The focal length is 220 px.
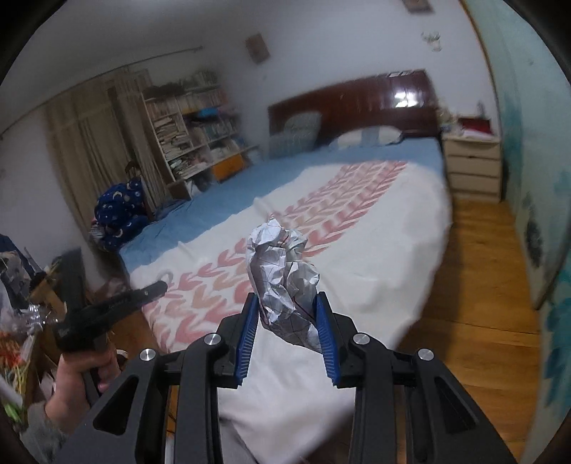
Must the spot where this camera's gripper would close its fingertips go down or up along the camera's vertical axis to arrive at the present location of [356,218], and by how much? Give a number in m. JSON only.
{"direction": "up", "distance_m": 0.109}

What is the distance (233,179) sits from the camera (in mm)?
1847

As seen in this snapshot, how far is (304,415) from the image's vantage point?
0.645ft

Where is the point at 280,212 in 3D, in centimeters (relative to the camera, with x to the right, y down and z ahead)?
(-1.9, -12.5, 83.3)

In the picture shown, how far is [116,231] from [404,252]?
6.801 ft

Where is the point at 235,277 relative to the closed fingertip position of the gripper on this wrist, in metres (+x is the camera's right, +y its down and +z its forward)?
(-0.122, 0.043, 0.393)

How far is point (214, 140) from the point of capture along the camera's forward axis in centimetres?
242.2

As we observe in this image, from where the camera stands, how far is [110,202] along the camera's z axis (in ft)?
4.578

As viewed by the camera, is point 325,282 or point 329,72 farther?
point 329,72

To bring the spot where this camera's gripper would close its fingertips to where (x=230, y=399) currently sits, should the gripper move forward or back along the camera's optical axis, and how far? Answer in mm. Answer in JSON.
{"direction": "forward", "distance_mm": 98}

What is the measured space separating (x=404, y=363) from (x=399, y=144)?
5.489 ft

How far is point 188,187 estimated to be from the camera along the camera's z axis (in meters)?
2.049

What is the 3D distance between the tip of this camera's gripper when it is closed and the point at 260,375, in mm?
185

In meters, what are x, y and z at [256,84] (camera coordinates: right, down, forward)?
(-0.360, -1.997, 2.186)

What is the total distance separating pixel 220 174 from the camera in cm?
227.6

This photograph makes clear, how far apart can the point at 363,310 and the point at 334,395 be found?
0.133 metres

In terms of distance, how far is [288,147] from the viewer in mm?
1874

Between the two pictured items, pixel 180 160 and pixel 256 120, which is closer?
pixel 180 160

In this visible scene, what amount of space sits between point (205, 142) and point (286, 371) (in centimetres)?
269.8

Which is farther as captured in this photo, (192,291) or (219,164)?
(219,164)

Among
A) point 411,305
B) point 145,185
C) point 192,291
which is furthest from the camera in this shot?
point 145,185

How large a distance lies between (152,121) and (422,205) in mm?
2523

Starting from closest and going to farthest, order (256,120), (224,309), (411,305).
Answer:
(411,305)
(224,309)
(256,120)

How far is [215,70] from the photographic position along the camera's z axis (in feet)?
7.380

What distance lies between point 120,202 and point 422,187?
205.0 cm

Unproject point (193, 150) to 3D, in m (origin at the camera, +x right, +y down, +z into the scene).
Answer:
(-1.068, -1.108, 2.241)

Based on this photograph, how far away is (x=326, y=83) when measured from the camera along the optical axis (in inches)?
69.26
